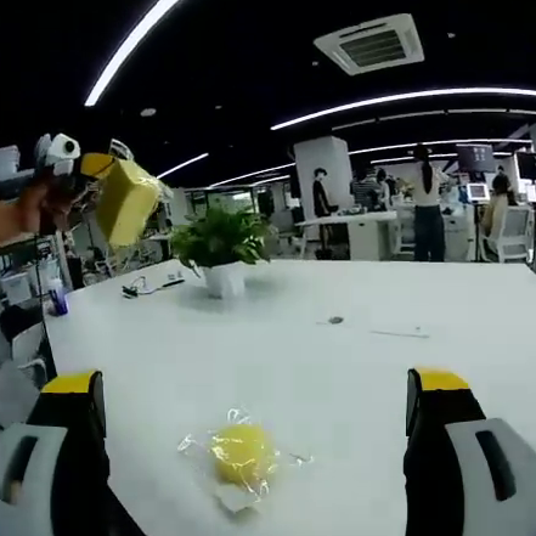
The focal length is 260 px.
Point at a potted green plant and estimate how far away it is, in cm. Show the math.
Pixel: (220, 241)
Endpoints: (201, 268), (258, 215)
Size in the image = √((258 − 201)² + (268 − 215)²) = 78 px
Actual size ≈ 27.8 cm
Depth = focal length × actual size / size in the image = 260 × 27.8 / 78 = 92.7 cm
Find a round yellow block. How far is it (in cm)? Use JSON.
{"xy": [242, 449], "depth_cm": 24.0}
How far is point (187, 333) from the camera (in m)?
0.67
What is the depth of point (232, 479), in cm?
21.8
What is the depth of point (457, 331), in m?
0.41
